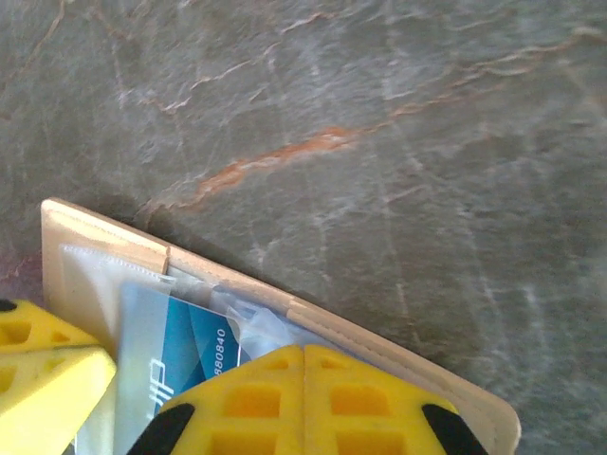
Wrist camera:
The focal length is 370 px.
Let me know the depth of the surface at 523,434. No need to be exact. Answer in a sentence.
Looking through the camera, the surface at 523,434 is about 8 cm away.
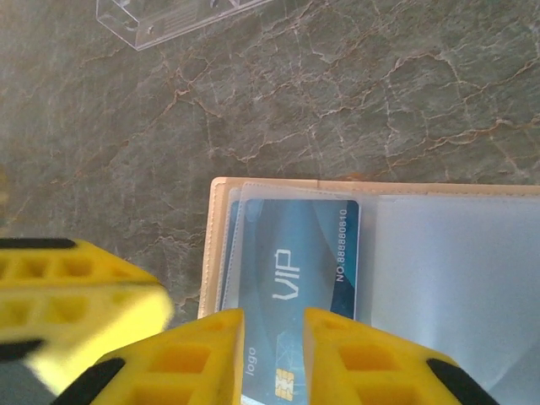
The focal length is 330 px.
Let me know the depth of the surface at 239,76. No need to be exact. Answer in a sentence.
Looking through the camera, the surface at 239,76 is about 18 cm away.
